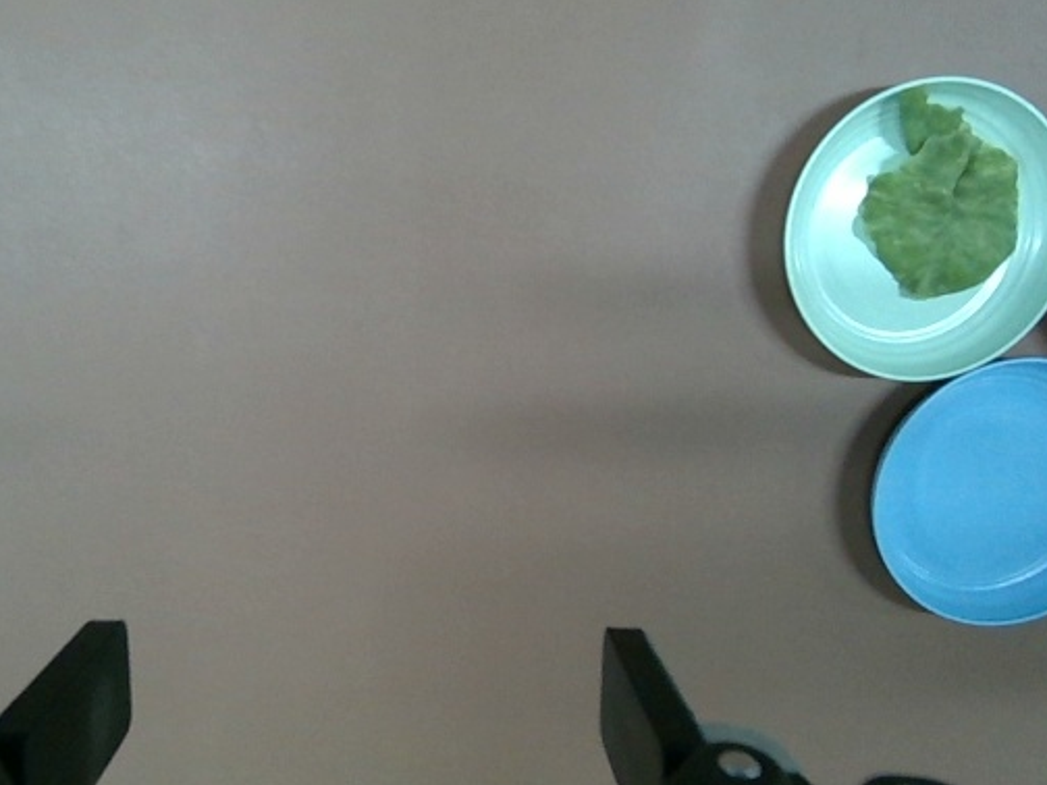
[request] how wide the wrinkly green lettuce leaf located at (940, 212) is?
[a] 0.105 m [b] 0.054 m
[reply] [a]
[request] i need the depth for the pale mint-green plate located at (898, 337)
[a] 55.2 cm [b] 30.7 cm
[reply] [a]
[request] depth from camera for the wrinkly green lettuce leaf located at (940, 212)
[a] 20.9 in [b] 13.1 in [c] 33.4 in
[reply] [a]
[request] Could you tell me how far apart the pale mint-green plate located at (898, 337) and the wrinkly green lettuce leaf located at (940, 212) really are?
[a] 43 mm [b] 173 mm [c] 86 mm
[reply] [c]
